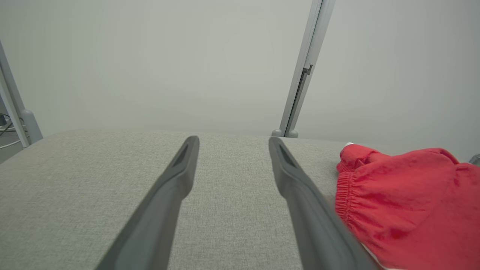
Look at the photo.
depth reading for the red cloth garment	20.0 centimeters
